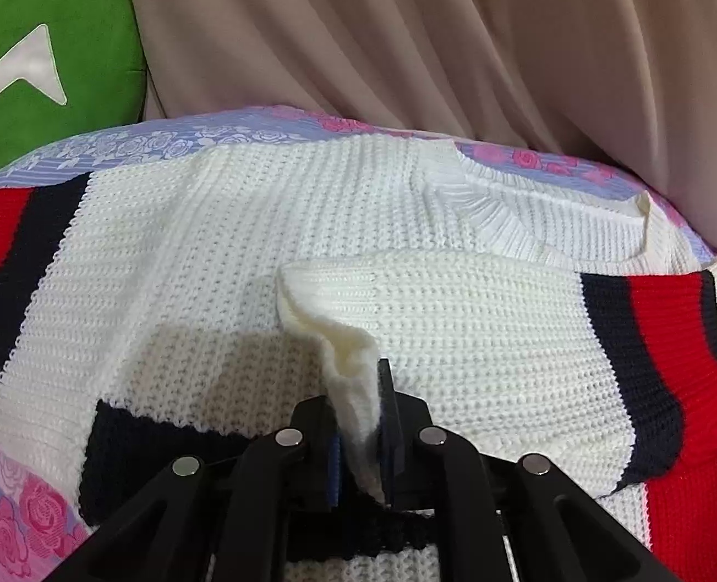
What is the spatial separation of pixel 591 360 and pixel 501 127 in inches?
9.77

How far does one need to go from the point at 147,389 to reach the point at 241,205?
87 mm

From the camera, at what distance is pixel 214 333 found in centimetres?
11.1

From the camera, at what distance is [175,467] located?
0.207ft

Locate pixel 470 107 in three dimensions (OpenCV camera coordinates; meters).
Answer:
(0.103, -0.169, 0.269)

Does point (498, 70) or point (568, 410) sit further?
point (498, 70)

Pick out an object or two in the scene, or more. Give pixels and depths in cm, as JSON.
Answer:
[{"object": "sweater", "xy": [228, 269], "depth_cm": 12.4}]

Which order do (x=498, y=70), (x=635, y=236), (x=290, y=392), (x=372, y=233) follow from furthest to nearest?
1. (x=498, y=70)
2. (x=635, y=236)
3. (x=372, y=233)
4. (x=290, y=392)

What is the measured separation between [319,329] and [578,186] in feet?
0.78

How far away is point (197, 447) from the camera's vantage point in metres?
0.09

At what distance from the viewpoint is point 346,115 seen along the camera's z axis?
0.29 m

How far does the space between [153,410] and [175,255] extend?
0.204ft

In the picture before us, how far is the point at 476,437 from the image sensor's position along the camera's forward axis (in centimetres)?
10.0

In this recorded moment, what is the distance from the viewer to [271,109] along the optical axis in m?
0.27

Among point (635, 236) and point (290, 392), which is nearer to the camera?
point (290, 392)

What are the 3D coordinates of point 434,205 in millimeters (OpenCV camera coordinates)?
(35, -39, 150)

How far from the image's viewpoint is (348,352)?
0.10 metres

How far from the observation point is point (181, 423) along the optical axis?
0.09 m
